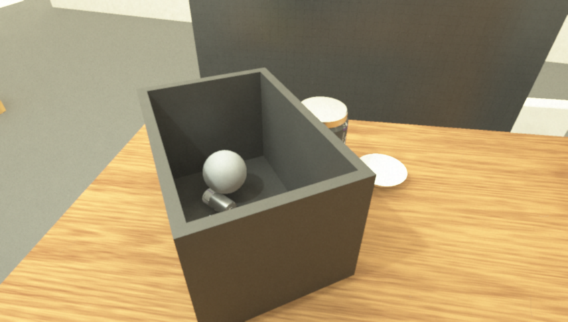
The point at 237,115 is more remote from the camera than the ball at 224,172 by 3in.
The bowl at 386,170 and the battery at 218,201 are 12in apart.
The depth of the battery at 218,201 is 20in.
Depth comparison of the bowl at 386,170 and the point at 92,127: the farther is the point at 92,127.
The estimated depth of the point at 282,68 from the camera is 40in.
Between the point at 59,227 and the point at 189,308, the greater distance from the camera belongs to the point at 59,227.
From where the picture was taken, the point at 222,233 is about 12in away.
The camera's distance to the point at 157,263 comes out to 18in.
